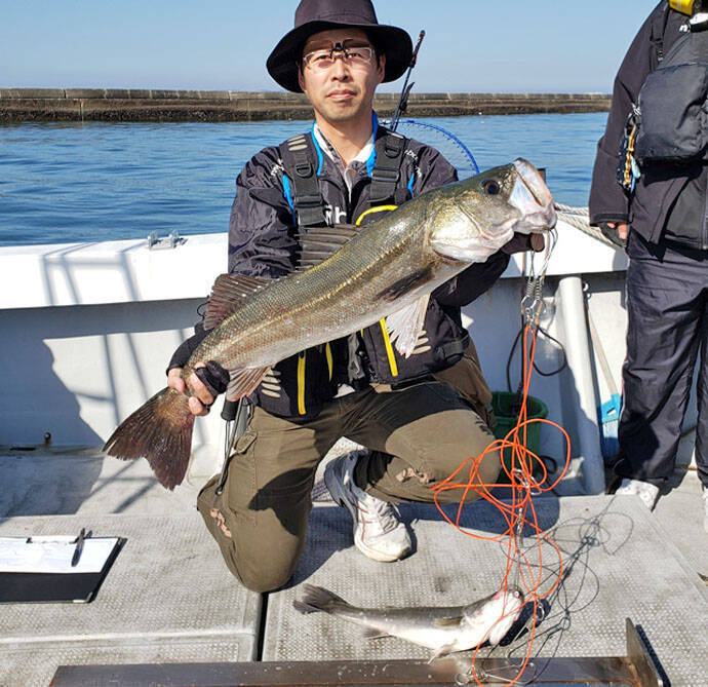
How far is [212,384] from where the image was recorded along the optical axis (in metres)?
2.82

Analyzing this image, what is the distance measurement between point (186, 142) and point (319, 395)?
82.2 feet

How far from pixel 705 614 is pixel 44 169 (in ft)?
62.9

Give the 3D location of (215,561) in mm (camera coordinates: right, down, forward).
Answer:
(-648, 1022, 3385)

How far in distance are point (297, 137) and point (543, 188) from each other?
1.44 meters

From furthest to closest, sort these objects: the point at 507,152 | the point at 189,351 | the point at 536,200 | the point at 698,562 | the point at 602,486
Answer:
the point at 507,152 > the point at 602,486 > the point at 698,562 > the point at 189,351 > the point at 536,200

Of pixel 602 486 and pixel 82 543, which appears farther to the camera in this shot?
pixel 602 486

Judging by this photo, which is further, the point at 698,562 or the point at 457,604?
the point at 698,562

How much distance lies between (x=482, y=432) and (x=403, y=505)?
0.71 meters

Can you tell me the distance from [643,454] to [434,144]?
2.44 m

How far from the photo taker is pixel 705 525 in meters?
4.34

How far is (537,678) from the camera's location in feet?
8.43

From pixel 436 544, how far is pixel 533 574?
0.48 m

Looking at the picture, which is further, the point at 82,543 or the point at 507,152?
the point at 507,152

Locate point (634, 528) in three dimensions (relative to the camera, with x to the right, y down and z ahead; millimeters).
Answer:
(1393, 917, 3578)

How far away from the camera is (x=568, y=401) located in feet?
17.1

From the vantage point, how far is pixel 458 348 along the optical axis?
11.4 ft

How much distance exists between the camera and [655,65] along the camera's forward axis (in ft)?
13.8

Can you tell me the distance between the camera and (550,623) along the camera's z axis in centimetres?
292

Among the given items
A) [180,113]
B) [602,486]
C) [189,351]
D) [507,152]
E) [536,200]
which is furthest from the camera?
[180,113]

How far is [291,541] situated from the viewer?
3238 millimetres

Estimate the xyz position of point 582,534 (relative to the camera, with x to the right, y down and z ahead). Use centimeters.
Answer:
(112, 94, 354)

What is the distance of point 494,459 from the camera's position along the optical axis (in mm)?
3443
